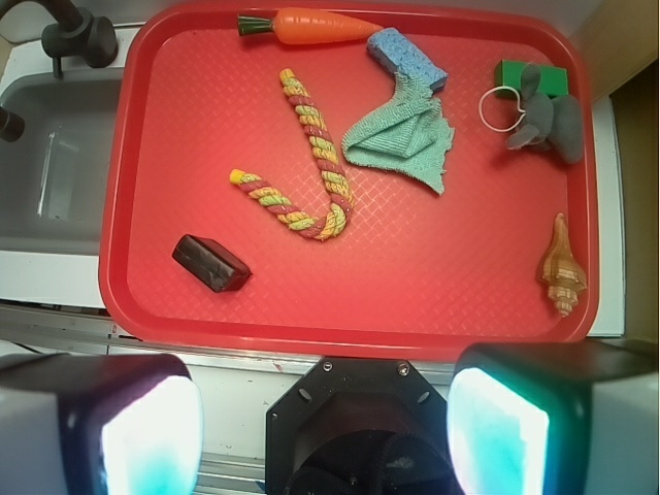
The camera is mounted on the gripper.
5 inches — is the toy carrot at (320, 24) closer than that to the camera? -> nope
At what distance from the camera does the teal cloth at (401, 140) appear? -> approx. 12 inches
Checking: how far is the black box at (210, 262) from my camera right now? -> approx. 11 inches
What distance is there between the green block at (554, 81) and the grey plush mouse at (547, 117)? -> approx. 2 inches
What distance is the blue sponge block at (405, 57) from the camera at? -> approx. 12 inches
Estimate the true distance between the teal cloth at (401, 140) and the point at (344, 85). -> approx. 3 inches
